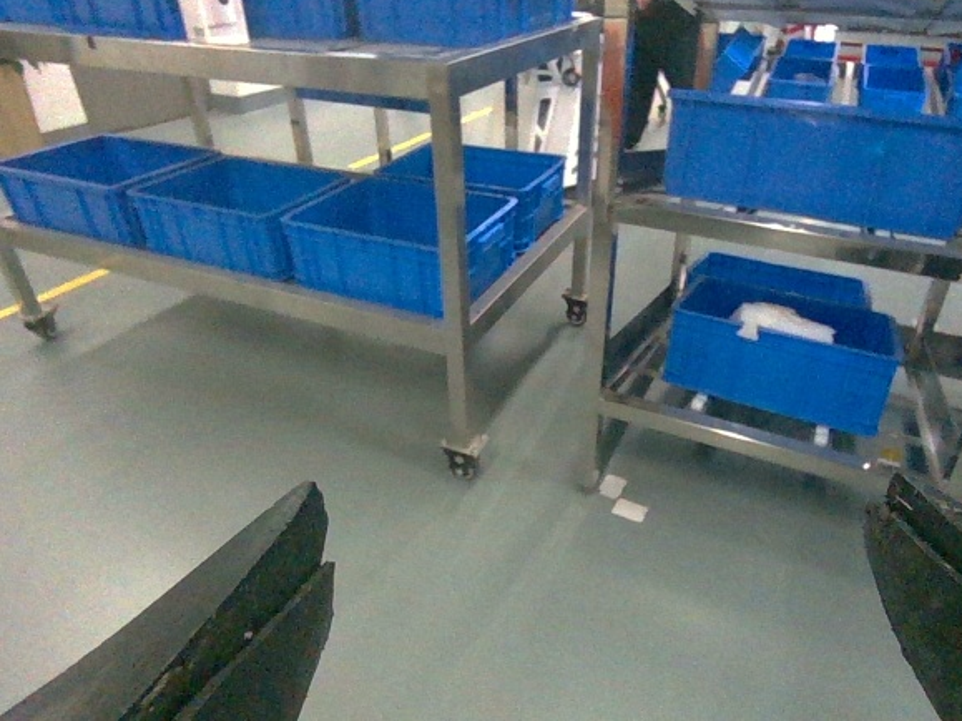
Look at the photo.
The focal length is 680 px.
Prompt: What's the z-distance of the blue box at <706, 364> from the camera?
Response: 134.8 cm

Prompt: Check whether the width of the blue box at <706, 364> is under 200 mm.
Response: no

